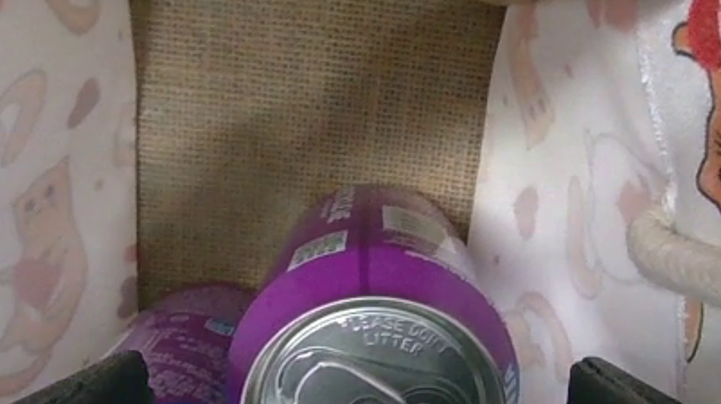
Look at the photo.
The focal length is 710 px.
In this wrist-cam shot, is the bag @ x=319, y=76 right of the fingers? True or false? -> False.
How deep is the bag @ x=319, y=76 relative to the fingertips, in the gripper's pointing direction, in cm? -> 11.7 cm.
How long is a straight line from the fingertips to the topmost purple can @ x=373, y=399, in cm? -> 1.0 cm.
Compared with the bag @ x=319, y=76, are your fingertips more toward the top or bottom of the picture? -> Bottom.
